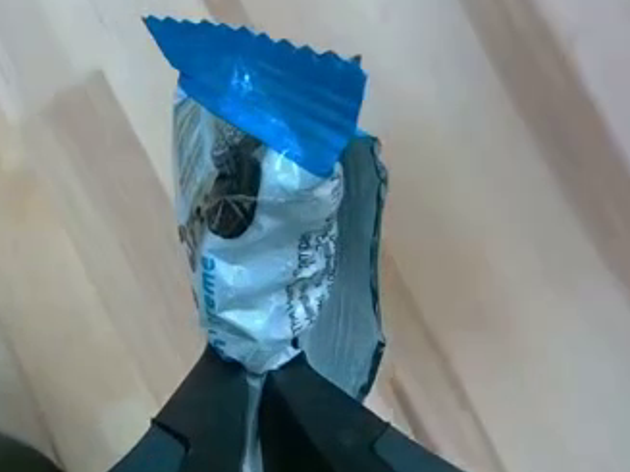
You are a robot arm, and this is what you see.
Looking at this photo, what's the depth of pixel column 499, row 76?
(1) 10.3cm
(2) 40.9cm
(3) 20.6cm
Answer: (3) 20.6cm
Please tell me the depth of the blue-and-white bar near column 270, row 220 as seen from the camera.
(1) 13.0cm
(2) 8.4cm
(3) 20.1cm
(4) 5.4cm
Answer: (2) 8.4cm
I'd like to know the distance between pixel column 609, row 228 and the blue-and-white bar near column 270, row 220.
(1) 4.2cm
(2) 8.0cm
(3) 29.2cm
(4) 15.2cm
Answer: (4) 15.2cm
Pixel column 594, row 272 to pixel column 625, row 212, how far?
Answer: 1.9cm.
